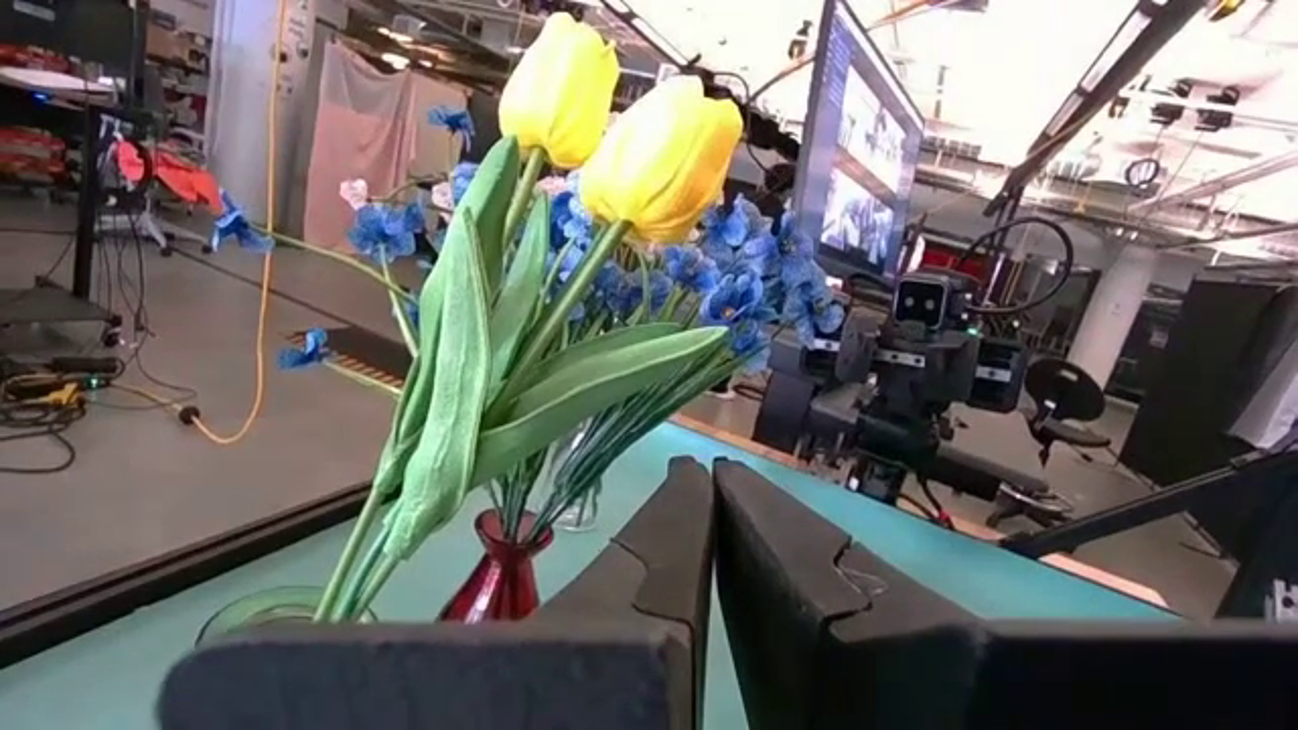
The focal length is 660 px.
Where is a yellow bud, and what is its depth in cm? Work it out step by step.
Location: (656, 169)
Edge pixels: (625, 220), (707, 97)
Span in pixels = √((707 - 625)² + (220 - 97)²) = 148 px
Actual span ≈ 4.1 cm
Distance from the camera = focal length · actual span / span in pixels = 660 · 4.1 / 148 = 18.3 cm
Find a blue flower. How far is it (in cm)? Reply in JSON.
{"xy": [232, 224], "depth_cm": 29.3}
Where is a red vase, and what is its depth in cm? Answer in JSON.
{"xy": [497, 597], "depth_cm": 35.2}
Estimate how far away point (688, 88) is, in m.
0.178
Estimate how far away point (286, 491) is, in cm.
208.0
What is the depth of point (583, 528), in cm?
57.0
